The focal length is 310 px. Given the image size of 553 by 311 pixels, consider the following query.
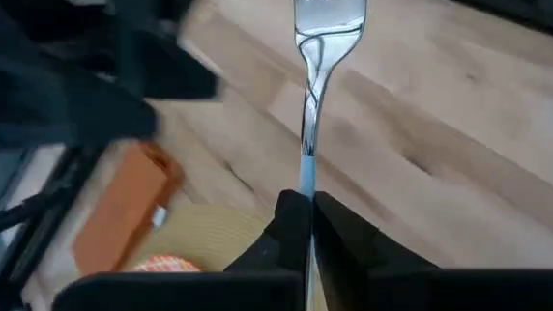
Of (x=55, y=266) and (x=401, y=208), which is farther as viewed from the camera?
(x=55, y=266)

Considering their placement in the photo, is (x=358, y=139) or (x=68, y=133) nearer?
(x=68, y=133)

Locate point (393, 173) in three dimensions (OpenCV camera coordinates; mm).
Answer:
(106, 16, 278)

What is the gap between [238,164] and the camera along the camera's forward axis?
0.371 metres

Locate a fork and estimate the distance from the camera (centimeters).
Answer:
[326,16], 10.0 centimeters

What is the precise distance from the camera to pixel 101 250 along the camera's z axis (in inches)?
17.85

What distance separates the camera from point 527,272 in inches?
1.36

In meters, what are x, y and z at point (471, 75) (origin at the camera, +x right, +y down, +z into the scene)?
(0.166, -0.068, 0.259)

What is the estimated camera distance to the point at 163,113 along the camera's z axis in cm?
45.6

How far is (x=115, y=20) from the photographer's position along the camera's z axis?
6.33 inches

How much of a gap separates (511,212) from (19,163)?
775mm

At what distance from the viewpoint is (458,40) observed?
268mm

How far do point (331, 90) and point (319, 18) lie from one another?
23.0cm

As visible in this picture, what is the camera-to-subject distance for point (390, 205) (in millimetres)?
275

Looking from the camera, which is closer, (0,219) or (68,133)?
(68,133)

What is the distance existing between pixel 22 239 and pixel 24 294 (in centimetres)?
10.1

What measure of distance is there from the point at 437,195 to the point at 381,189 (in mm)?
46

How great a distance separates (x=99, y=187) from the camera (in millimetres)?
507
